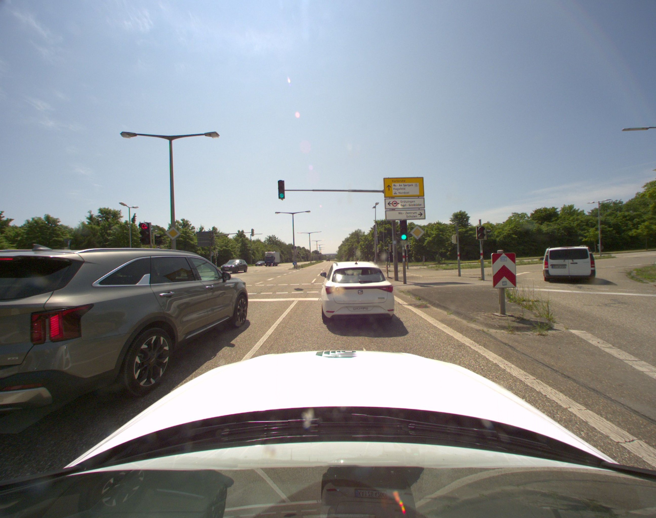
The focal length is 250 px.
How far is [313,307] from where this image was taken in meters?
7.72

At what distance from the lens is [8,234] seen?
1554 inches

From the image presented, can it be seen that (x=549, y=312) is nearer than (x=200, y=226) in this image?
Yes

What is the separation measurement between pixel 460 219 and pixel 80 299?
60.3 metres

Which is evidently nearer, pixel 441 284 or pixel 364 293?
pixel 364 293

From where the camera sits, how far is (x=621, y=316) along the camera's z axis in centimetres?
563

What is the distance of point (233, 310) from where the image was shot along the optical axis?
17.2ft

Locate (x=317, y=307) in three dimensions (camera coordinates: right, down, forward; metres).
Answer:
(-0.49, 1.59, 7.85)

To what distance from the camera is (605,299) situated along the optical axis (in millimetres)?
7708

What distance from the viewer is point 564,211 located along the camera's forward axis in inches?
2555

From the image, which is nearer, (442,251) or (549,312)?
(549,312)

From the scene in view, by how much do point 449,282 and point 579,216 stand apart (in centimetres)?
6944

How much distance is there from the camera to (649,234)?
5607 cm

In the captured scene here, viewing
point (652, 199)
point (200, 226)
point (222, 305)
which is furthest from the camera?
point (200, 226)

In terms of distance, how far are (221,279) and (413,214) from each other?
13262mm

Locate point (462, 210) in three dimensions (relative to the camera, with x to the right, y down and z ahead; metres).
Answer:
(28.74, -10.28, 54.18)

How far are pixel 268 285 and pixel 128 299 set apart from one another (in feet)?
39.9

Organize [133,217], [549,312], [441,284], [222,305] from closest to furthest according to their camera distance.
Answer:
[222,305] → [549,312] → [441,284] → [133,217]

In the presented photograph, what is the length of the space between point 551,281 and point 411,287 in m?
7.99

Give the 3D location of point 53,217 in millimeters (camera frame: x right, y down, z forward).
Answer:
(-47585, -6742, 41844)

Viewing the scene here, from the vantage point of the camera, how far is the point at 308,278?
20.0 meters

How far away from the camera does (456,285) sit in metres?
11.8

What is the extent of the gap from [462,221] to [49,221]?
76.7 meters
